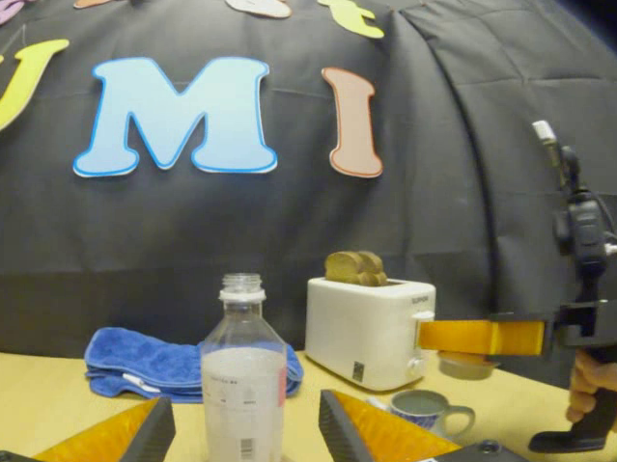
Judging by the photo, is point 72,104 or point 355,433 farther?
point 72,104

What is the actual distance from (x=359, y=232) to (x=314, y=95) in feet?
1.155

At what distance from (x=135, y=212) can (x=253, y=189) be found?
220 mm

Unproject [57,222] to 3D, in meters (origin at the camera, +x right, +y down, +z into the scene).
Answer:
(-0.454, -0.034, 0.431)

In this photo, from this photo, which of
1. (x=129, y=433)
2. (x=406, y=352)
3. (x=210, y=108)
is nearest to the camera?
(x=129, y=433)

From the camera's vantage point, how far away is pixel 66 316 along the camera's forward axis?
16.38 inches

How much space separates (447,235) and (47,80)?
102.6 centimetres

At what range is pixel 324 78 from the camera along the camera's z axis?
2.119 ft

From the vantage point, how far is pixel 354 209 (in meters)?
0.611

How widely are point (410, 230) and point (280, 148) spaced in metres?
0.334

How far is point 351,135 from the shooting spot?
2.084ft

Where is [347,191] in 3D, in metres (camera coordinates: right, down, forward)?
(0.079, -0.090, 0.611)

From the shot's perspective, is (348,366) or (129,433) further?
(348,366)

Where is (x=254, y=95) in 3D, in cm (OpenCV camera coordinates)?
(-9.5, -32.5, 58.2)

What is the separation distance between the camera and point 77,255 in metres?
0.438

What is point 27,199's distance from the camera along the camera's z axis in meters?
0.412

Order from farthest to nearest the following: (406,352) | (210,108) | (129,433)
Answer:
(210,108), (406,352), (129,433)

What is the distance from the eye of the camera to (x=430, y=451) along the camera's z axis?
0.257 ft

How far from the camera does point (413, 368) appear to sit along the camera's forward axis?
407mm

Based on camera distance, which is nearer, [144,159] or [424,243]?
[144,159]

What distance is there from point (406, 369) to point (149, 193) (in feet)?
1.789

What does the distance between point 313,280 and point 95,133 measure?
1.735 feet

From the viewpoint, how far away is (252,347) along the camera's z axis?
19.7 centimetres
